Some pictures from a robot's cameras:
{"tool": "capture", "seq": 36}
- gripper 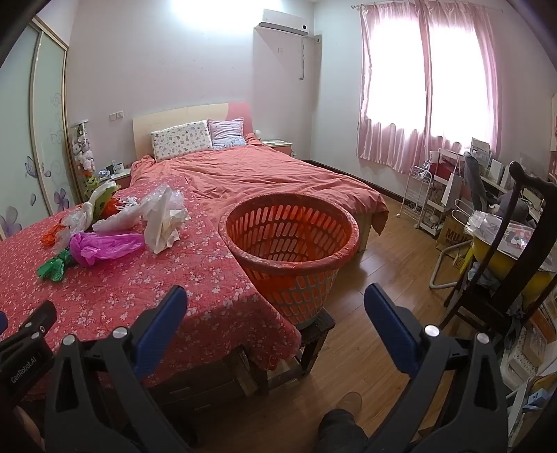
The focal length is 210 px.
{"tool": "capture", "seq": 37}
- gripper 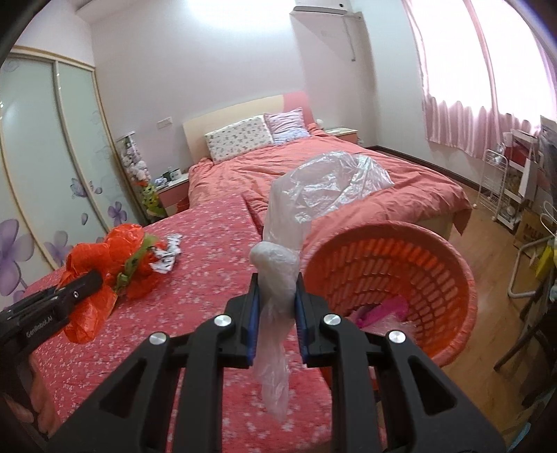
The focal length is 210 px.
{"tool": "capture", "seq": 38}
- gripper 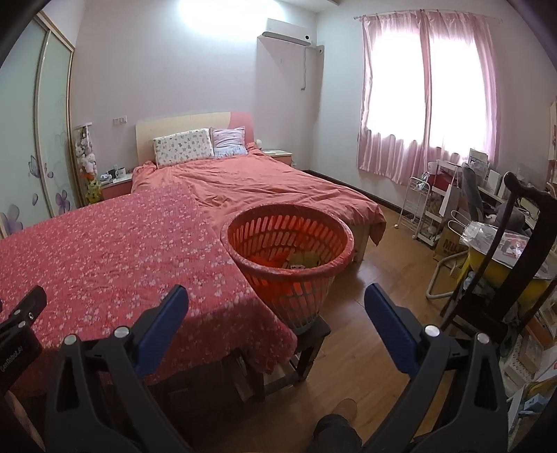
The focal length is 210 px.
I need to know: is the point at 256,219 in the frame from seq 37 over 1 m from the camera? No
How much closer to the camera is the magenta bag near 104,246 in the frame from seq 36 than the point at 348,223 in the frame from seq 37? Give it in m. 0.50 m
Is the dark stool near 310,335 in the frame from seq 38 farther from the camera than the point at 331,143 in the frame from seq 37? No
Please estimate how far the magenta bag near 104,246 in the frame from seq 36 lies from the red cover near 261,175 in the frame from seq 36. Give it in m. 1.29 m
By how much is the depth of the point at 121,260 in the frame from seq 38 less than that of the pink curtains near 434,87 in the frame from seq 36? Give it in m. 1.09 m
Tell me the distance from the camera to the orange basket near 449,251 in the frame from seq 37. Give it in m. 0.26 m
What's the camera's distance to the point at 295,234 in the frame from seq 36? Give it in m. 0.58 m
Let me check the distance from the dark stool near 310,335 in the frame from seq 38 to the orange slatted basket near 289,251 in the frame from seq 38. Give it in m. 0.24 m
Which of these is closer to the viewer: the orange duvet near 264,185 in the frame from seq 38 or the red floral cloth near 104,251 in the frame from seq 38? The red floral cloth
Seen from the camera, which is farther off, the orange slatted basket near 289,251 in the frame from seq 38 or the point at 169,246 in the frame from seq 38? The orange slatted basket near 289,251 in the frame from seq 38
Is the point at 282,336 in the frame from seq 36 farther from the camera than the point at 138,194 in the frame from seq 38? No
